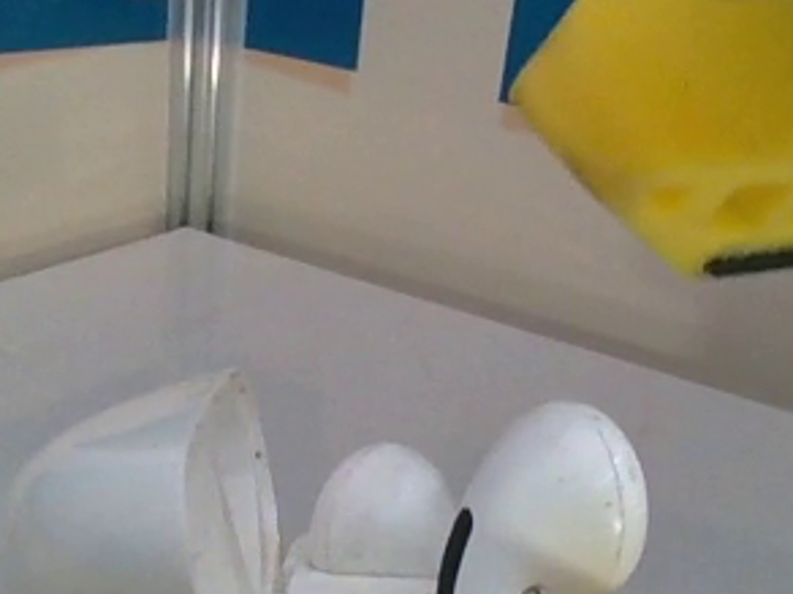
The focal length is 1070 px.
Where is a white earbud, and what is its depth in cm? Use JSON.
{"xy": [555, 508], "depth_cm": 7.6}
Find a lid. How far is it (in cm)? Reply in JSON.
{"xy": [142, 530], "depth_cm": 6.1}
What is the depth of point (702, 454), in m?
0.552
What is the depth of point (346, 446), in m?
0.512
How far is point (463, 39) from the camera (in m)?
0.708
